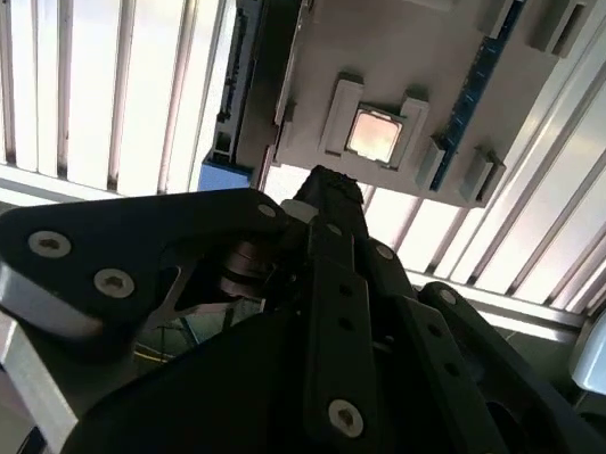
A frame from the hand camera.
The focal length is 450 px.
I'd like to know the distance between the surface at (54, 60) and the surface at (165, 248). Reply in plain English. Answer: The distance separating the surface at (54, 60) and the surface at (165, 248) is roughly 0.299 m.
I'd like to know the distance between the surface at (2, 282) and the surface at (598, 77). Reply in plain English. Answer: The distance separating the surface at (2, 282) and the surface at (598, 77) is roughly 0.367 m.
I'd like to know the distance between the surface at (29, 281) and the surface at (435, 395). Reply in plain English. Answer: The distance separating the surface at (29, 281) and the surface at (435, 395) is roughly 0.067 m.
